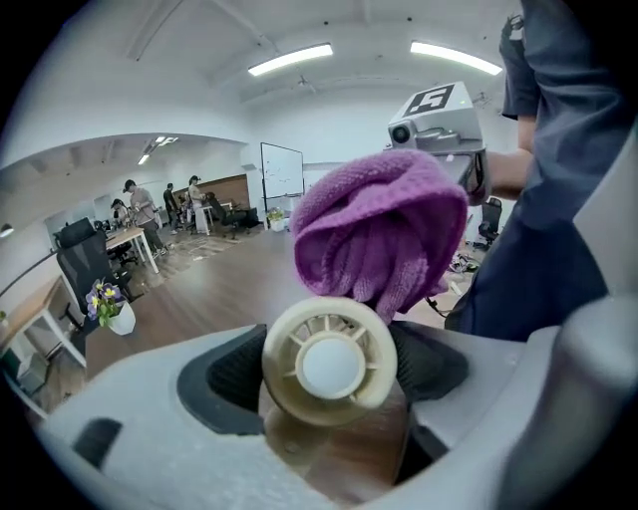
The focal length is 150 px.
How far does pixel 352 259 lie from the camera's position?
2.74 inches

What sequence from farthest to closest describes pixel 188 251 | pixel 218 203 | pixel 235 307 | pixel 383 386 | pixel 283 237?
pixel 218 203
pixel 188 251
pixel 283 237
pixel 235 307
pixel 383 386

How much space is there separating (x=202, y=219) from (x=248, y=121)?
2.71m

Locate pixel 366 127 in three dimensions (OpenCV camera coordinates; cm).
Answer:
(81.9, -243.0, 239.6)

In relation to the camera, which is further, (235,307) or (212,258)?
(212,258)

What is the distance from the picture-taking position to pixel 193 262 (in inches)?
78.51

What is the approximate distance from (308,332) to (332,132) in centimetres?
356.1

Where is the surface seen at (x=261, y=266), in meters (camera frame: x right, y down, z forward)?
(-0.231, 0.053, 0.531)

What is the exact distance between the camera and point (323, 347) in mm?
70

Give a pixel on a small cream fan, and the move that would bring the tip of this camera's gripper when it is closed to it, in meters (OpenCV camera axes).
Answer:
(328, 364), offset (-0.006, 0.004, -0.043)

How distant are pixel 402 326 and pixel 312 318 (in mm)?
53

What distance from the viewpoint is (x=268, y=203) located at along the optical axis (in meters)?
3.03

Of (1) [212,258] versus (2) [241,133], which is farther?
(2) [241,133]

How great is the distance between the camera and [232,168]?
346.0cm

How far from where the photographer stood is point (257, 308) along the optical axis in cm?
34.7

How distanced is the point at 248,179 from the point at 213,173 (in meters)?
1.36

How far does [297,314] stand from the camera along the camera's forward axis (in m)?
0.08

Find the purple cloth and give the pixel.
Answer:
(383,234)

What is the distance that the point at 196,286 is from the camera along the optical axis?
40.7cm
